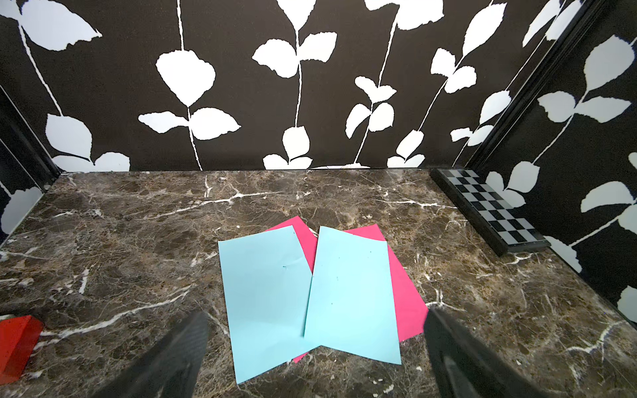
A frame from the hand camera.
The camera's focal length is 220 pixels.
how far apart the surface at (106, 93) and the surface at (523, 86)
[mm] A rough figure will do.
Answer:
1049
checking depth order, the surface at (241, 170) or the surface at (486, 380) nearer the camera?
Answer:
surface at (486, 380)
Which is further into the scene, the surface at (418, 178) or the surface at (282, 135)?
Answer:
surface at (418, 178)
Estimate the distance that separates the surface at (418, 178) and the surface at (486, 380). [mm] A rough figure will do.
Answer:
695
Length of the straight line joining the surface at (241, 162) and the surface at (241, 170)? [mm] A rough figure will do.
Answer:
34
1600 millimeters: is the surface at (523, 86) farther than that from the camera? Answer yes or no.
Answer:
no
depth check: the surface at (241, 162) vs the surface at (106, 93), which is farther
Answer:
surface at (241, 162)
